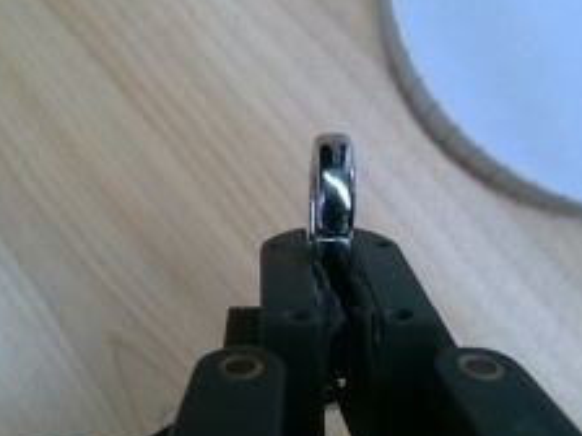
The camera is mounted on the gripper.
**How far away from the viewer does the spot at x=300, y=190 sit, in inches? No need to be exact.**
8 inches

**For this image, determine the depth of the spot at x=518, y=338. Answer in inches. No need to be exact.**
7 inches

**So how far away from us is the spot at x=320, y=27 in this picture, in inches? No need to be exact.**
8 inches

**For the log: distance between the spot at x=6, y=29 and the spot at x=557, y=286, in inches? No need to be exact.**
8 inches

